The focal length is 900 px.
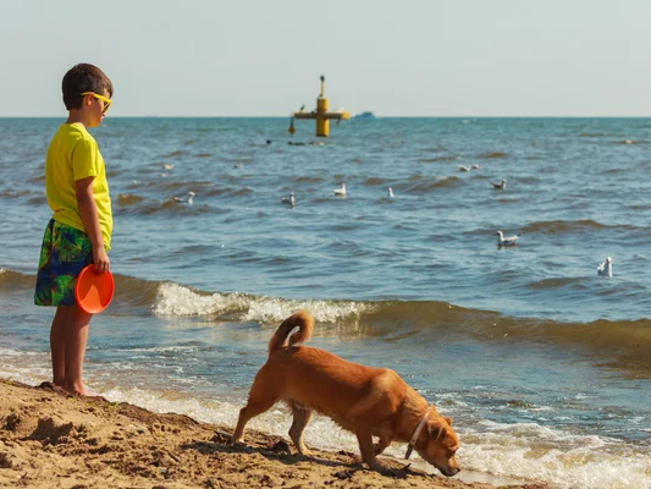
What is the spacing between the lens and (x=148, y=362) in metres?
8.19

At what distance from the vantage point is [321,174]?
109 feet

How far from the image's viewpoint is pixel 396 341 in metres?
9.56

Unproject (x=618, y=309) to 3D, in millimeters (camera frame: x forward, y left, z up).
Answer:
(11017, -3585, -799)

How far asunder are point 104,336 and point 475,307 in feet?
14.5

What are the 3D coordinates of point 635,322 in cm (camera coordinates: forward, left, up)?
(1013, -349, -87)

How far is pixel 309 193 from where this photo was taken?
1042 inches

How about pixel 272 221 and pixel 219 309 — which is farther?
pixel 272 221

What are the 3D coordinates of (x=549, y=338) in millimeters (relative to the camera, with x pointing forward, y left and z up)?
(9673, -2399, -1003)

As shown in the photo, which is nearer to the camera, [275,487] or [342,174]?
[275,487]

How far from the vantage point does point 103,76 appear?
5.67 meters

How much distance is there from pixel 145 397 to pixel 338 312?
3915mm

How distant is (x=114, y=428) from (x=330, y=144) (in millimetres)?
56208

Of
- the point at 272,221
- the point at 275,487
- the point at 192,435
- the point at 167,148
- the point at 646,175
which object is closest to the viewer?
the point at 275,487

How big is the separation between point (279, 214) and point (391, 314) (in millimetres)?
11090

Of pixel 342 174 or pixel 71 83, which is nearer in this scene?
pixel 71 83

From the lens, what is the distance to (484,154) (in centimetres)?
4570

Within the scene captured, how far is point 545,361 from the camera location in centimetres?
877

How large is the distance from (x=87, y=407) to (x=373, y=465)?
180cm

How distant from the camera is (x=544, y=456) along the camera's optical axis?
5.90m

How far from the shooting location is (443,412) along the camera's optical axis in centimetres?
681

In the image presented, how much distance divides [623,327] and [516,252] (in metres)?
5.53

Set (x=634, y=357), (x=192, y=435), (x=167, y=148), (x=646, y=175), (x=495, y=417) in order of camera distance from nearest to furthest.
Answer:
(x=192, y=435), (x=495, y=417), (x=634, y=357), (x=646, y=175), (x=167, y=148)
